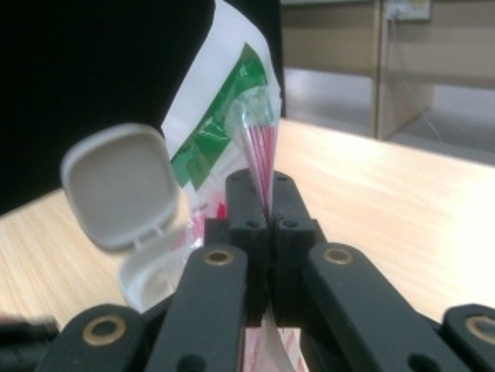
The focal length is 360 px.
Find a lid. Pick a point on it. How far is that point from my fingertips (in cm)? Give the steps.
Where the fingertips would meet: pixel (250, 194), depth ≈ 11.2 cm
Lid: pixel (118, 183), depth ≈ 23.8 cm
Forward = object depth - fingertip depth = 23.8 - 11.2 = 12.6 cm
Right of the fingertips ≈ -7.7 cm
Down from the fingertips ≈ 0.0 cm
Total distance = sqrt(forward^2 + right^2 + down^2) = sqrt(12.6^2 + (-7.7)^2 + 0.0^2) = 14.8 cm
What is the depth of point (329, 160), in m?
0.52
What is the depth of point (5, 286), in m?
0.39
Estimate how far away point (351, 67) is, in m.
1.90
